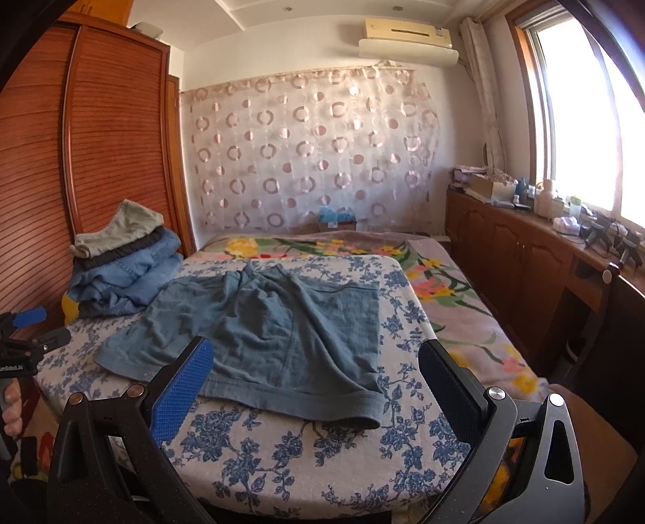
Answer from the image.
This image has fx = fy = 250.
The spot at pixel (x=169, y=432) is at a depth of 0.062 meters.
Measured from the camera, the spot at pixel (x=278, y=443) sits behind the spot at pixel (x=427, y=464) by 0.036 meters.
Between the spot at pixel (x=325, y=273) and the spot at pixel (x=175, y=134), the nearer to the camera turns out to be the spot at pixel (x=325, y=273).
